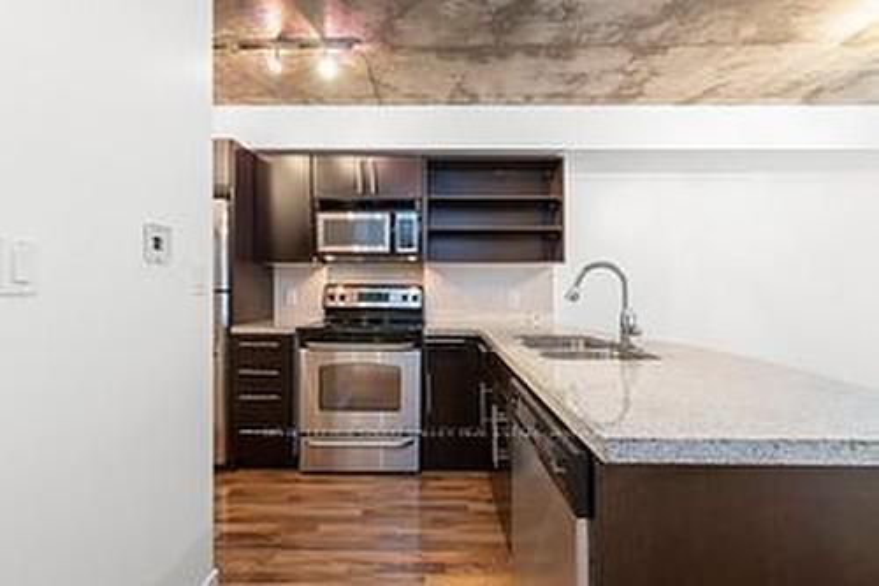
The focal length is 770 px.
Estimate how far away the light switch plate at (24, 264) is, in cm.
151.3
